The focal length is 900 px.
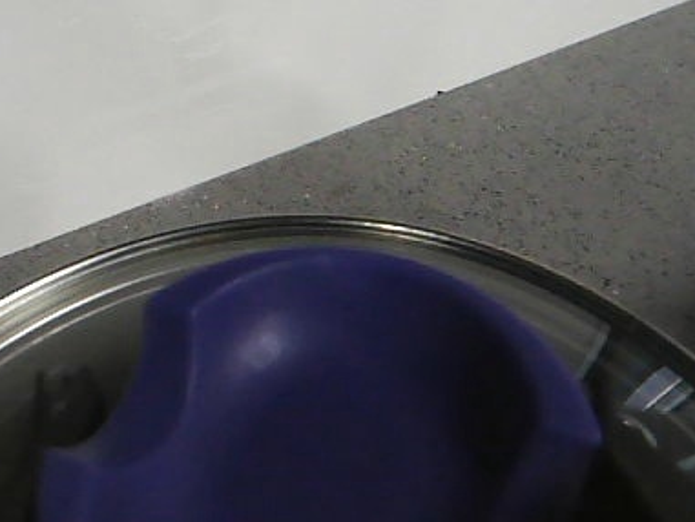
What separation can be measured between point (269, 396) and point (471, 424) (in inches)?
0.97

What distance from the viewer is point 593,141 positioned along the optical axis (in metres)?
0.466

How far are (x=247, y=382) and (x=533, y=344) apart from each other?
0.035 m

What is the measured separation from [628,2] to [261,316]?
1.619 feet

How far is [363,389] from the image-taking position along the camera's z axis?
114 mm

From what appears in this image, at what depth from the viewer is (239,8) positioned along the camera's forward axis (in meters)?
0.379

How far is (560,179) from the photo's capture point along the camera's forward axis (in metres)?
0.444

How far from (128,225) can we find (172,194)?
2.8cm

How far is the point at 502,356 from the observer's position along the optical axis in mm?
111

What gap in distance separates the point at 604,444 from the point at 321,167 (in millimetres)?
346

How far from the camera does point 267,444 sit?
108 mm

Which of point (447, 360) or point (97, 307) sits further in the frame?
point (97, 307)

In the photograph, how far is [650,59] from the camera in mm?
525

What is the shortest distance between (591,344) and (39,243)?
0.282 m

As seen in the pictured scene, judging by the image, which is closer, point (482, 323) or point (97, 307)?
point (482, 323)

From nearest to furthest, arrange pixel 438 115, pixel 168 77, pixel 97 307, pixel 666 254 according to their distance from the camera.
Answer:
pixel 97 307 → pixel 168 77 → pixel 666 254 → pixel 438 115

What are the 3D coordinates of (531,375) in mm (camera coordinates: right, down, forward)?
(21, 13, 108)

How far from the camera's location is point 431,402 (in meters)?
0.113

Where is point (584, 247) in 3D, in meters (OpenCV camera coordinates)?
(0.107, -0.007, 0.411)

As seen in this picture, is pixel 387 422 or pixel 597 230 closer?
pixel 387 422

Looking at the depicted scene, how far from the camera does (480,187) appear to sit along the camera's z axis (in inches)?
17.19

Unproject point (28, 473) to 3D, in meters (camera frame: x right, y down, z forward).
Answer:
(-0.035, 0.023, 0.099)

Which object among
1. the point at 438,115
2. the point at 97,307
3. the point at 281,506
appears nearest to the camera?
the point at 281,506
